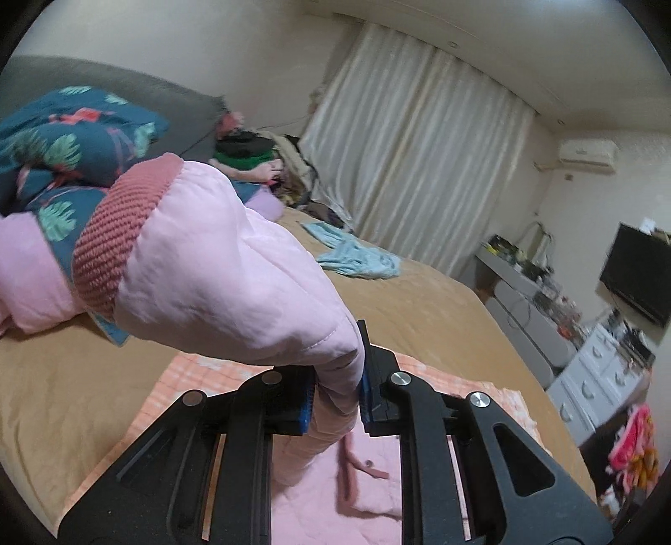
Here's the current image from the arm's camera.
What distance separates the point at column 376, row 222 from the camera in metres?
Answer: Around 2.65 m.
What distance separates the point at column 495, row 228 from the camera in metres?
Answer: Around 2.58 m.
What distance separates the point at column 456, row 166 from the camera in metres?
Answer: Around 2.34 m.
What distance separates the point at column 451, row 390 from the camera in metres?
Answer: Around 0.59 m.
